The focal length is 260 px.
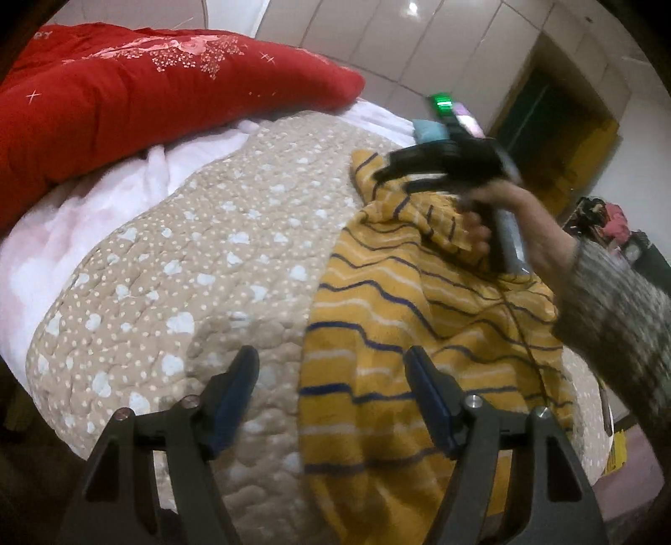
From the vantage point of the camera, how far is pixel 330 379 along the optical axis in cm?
14.1

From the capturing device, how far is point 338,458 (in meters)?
0.11

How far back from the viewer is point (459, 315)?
24.0 centimetres

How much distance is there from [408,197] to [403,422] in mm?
261

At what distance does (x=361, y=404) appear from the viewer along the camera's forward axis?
0.13 m

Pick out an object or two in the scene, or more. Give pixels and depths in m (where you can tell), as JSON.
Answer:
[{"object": "red duvet", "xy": [138, 96]}, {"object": "yellow striped sweater", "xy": [398, 318], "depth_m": 0.184}, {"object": "bed", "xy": [167, 268], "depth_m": 0.157}]

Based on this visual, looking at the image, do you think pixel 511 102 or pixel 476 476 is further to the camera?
pixel 511 102

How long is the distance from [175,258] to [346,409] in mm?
156

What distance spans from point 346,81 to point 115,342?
0.96m

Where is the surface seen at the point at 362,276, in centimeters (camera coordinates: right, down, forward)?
(2.6, -0.3, 21.8)

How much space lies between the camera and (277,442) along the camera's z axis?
11.6cm

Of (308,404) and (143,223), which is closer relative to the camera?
(308,404)

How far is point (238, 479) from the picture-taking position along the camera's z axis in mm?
96

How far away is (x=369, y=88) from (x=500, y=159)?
2139 millimetres

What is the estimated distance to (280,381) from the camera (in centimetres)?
14.0

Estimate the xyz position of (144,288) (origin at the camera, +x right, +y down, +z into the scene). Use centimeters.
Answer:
(-12.7, 0.6, 13.9)

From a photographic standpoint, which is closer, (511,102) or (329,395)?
(329,395)

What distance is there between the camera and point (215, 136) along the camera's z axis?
306 mm
